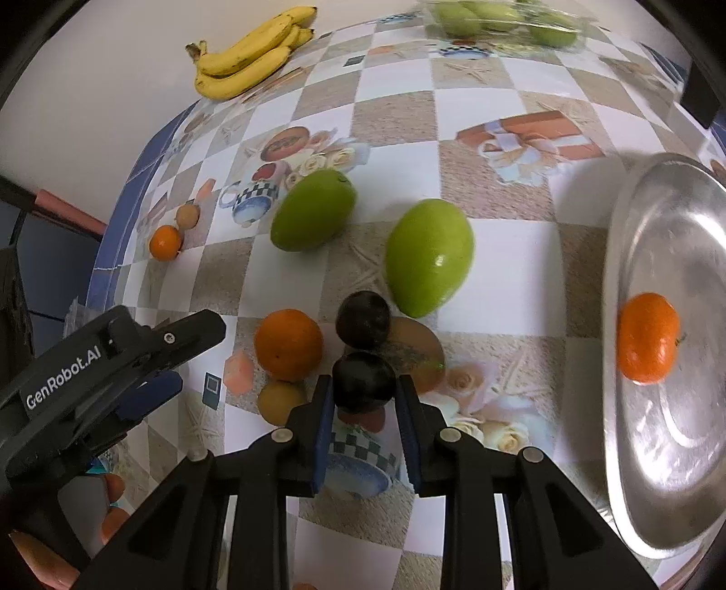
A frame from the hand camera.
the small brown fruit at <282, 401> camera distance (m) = 0.13
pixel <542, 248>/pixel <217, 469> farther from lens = pixel <542, 248>
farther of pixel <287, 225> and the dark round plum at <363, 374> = pixel <287, 225>
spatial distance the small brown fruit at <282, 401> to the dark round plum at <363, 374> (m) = 0.05
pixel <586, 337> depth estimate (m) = 0.10
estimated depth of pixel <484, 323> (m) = 0.13
